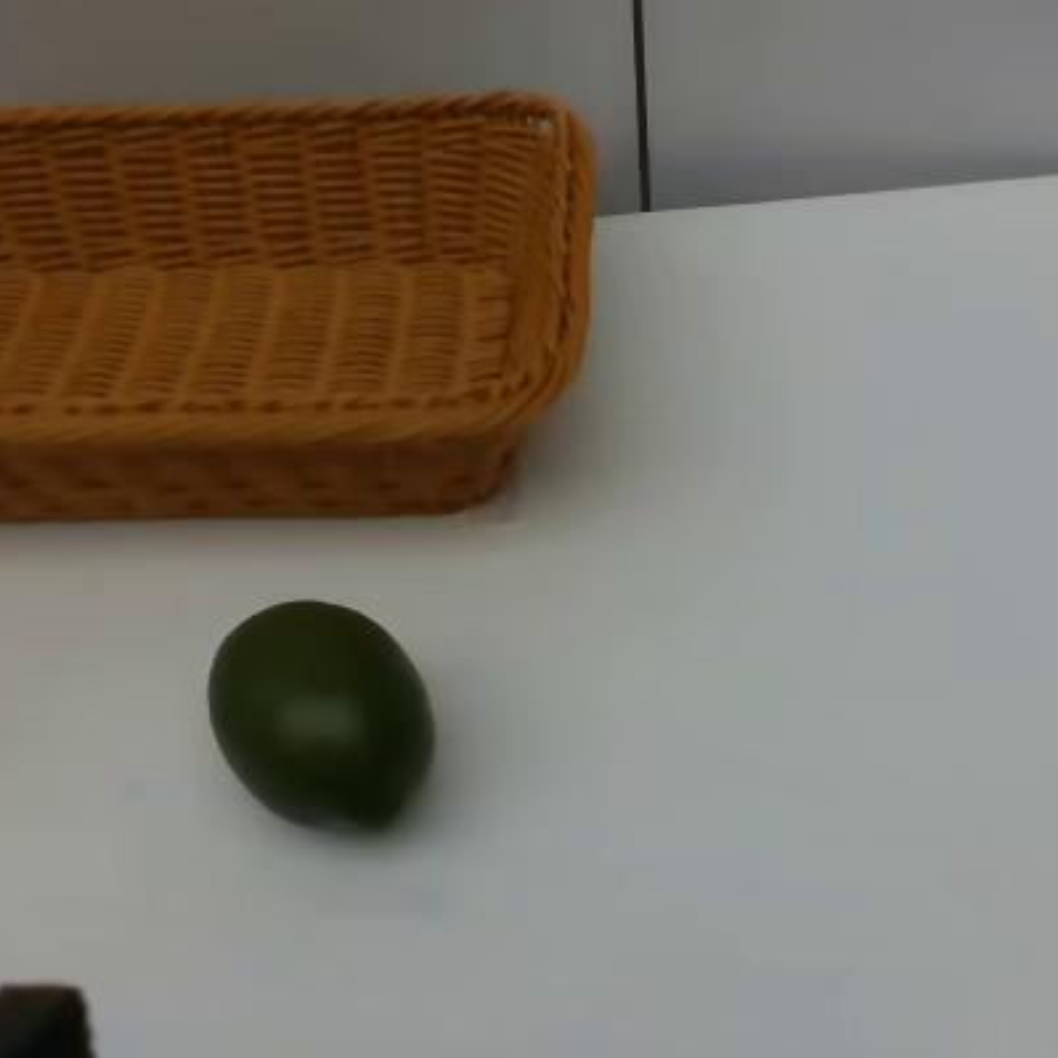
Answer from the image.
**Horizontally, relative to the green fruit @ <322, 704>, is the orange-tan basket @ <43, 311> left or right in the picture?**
left

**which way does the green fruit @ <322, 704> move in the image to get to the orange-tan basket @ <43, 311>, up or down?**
up

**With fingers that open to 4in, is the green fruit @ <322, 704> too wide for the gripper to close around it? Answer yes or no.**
no

